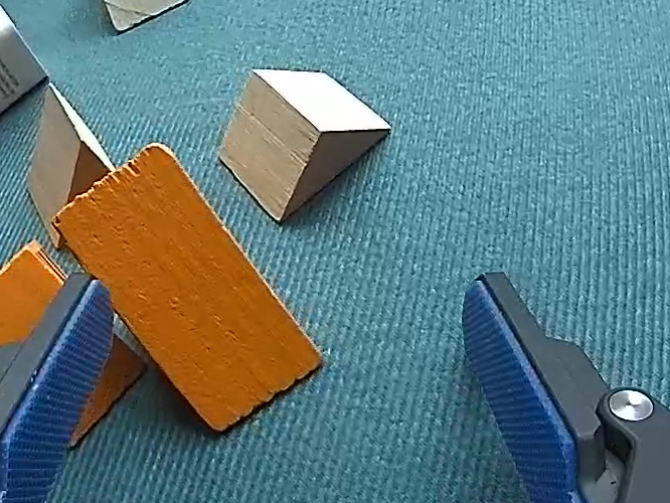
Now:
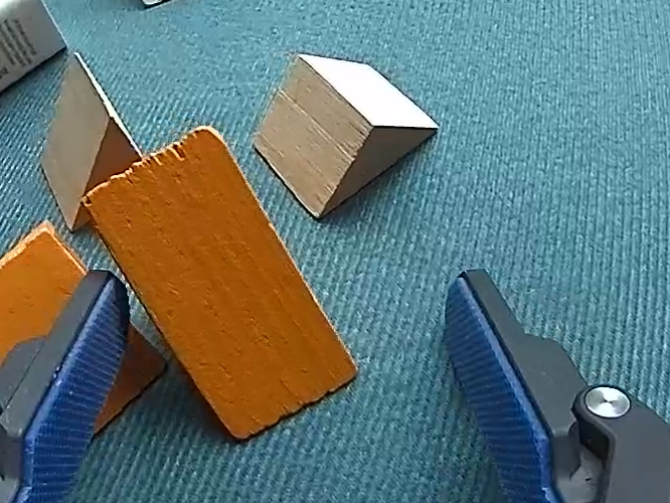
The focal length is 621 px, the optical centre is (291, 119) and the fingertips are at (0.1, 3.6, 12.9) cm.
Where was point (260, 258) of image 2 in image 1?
[220, 261]
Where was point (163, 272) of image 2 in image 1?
[131, 280]
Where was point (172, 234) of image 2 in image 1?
[136, 245]
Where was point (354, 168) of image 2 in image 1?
[308, 173]
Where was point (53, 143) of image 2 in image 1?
[37, 168]
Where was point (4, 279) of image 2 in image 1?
out of view
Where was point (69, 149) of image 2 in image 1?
[51, 172]
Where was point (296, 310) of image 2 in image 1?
[259, 308]
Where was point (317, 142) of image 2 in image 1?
[273, 151]
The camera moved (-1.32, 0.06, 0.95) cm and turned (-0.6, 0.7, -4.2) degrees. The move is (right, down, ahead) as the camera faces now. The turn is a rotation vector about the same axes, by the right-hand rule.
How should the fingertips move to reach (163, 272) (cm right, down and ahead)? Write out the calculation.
In image 1: (131, 280)
Lens distortion: too large to triangulate
Depth by eye ≈ 11.1 cm
Right of the camera = (x − centre x) × depth ÷ focal length = (163 − 291) × 11.1 ÷ 621 = -2.3 cm
Down from the camera = (y − centre y) × depth ÷ focal length = (272 − 119) × 11.1 ÷ 621 = 2.7 cm
Offset = (right, down, depth) − fingertips = (-2.3, 2.7, 11.1) − (0.1, 3.6, 12.9) = (-2.4, -0.9, -1.8) cm
If I closed now, would that point be between the fingertips? maybe
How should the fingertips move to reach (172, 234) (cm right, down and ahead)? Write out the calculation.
In image 1: (136, 245)
Lens distortion: too large to triangulate
Depth by eye ≈ 11.2 cm
Right of the camera = (x − centre x) × depth ÷ focal length = (172 − 291) × 11.2 ÷ 621 = -2.1 cm
Down from the camera = (y − centre y) × depth ÷ focal length = (234 − 119) × 11.2 ÷ 621 = 2.1 cm
Offset = (right, down, depth) − fingertips = (-2.1, 2.1, 11.2) − (0.1, 3.6, 12.9) = (-2.2, -1.5, -1.7) cm
If I closed now, would that point be between the fingertips? no
